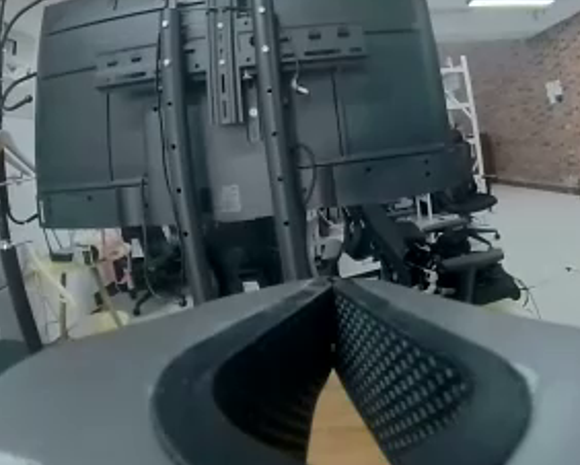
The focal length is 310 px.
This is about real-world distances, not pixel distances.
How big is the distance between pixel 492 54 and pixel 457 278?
4.629 metres

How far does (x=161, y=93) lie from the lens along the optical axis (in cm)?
61.6

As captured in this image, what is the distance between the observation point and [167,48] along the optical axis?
570 millimetres

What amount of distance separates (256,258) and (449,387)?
1.221 metres

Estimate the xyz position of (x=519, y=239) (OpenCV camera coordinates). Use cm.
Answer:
(222.4, 20.1, 264.5)

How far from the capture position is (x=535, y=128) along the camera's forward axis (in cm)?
349.4

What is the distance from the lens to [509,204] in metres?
3.609

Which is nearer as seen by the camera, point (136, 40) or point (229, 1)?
point (229, 1)

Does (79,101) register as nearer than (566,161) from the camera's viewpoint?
Yes

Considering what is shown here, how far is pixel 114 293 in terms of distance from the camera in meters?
2.915

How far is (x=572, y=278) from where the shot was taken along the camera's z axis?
180.1cm

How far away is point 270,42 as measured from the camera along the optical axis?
1.823ft

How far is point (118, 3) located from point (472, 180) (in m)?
3.115

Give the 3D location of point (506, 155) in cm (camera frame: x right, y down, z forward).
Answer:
(351.9, -107.2, 421.1)

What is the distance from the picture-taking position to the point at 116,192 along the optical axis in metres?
0.751

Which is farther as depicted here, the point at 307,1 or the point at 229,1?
the point at 307,1

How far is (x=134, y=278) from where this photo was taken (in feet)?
9.238

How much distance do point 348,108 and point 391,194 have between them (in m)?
0.236

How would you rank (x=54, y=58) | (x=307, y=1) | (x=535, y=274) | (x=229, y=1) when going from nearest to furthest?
(x=229, y=1), (x=307, y=1), (x=54, y=58), (x=535, y=274)

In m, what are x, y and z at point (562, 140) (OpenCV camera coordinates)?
(3.659, -0.995, 3.116)

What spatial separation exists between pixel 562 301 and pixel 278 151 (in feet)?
7.072

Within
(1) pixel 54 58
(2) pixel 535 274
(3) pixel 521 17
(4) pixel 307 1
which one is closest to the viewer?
(4) pixel 307 1

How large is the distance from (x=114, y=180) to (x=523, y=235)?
11.129ft
